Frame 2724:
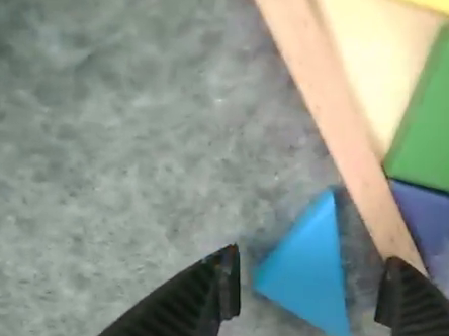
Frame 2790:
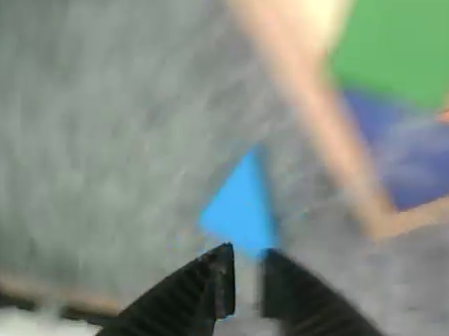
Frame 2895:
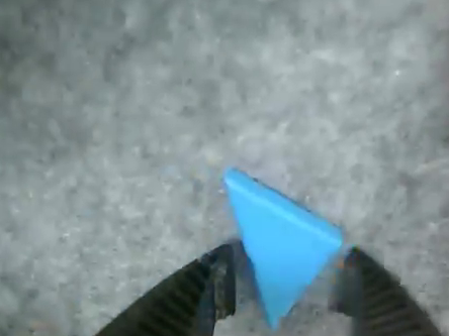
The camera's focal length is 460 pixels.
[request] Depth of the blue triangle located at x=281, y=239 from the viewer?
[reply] ~119 mm
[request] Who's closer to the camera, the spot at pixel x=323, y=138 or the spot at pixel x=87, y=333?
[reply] The spot at pixel x=323, y=138
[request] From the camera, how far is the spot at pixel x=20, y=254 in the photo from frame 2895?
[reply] ~130 mm
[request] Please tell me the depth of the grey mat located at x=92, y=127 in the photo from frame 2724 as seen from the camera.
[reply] ~115 mm
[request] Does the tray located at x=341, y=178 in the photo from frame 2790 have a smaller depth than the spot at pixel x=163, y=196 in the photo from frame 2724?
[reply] No
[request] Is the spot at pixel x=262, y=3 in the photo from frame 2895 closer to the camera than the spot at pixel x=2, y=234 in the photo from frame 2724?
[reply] Yes
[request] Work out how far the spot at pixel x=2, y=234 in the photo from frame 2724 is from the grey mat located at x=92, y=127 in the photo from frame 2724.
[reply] ~42 mm
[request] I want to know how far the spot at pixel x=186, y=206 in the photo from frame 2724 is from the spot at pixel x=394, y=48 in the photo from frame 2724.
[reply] ~64 mm
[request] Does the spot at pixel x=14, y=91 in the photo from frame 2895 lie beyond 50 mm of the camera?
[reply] Yes
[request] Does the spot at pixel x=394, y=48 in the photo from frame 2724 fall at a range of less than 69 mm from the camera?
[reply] No
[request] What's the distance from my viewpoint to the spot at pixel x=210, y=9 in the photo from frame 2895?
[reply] ~104 mm
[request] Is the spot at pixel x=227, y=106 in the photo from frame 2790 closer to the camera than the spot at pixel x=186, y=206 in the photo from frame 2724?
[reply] No
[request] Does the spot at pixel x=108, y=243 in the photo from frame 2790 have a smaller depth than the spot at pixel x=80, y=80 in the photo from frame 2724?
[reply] No
